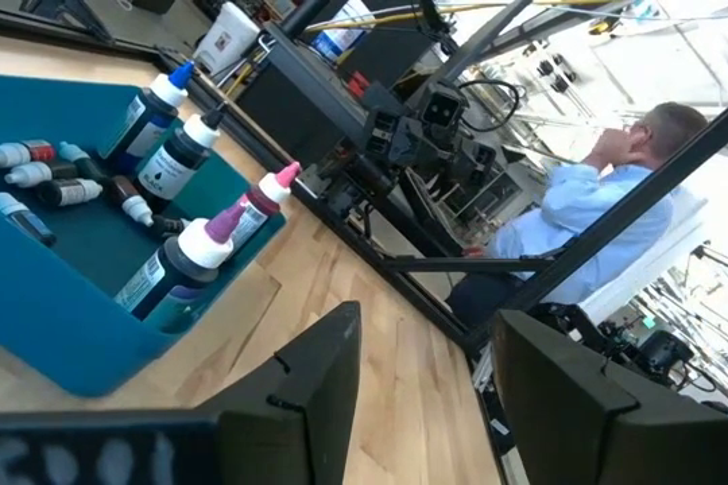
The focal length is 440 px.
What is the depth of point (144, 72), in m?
0.574
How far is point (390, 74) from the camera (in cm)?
132.5
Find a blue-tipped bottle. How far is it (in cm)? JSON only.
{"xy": [147, 119], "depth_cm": 35.5}
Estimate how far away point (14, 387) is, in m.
0.210
